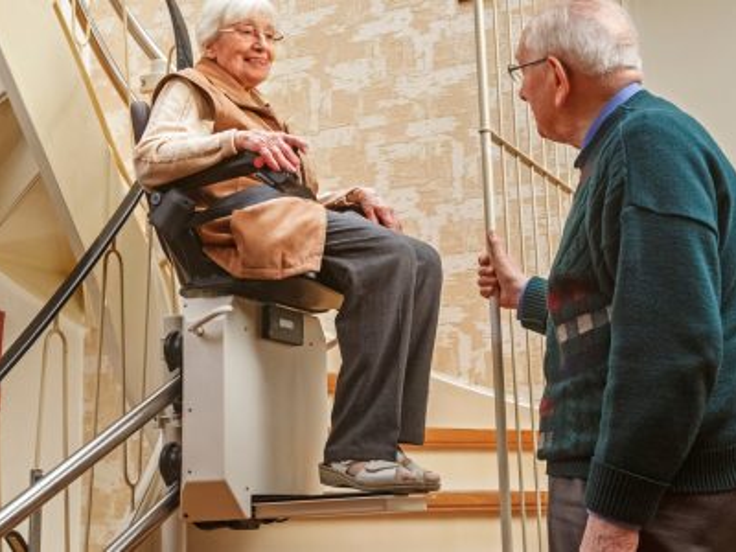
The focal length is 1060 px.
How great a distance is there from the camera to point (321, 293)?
2172 mm

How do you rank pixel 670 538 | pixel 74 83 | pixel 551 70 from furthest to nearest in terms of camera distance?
pixel 74 83 → pixel 551 70 → pixel 670 538

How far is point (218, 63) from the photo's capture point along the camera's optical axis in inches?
90.8

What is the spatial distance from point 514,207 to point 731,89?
0.89 metres

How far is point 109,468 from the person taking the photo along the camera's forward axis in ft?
13.2

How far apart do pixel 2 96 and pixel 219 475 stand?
160 centimetres

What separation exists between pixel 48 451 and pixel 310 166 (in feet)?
6.98

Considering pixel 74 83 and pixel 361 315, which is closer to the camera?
pixel 361 315

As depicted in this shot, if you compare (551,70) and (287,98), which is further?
(287,98)

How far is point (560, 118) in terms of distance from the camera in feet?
4.91

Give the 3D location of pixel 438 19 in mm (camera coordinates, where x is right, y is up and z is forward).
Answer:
(247, 900, 3726)

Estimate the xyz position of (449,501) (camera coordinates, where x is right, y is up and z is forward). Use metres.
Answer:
(0.17, -0.48, 2.26)

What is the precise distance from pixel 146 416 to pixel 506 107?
196cm

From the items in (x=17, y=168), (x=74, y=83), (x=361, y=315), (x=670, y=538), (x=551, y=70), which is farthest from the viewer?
(x=17, y=168)

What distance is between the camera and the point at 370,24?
12.6ft

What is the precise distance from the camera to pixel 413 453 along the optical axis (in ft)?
8.21

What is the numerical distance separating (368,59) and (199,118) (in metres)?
1.76

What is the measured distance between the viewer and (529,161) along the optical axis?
2.53 metres

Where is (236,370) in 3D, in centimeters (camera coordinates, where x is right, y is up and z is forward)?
(-25, -18, 200)

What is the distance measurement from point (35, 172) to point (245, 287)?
156cm

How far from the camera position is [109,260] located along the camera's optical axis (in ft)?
9.26

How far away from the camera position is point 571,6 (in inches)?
57.6

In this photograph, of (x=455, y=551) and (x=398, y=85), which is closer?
(x=455, y=551)
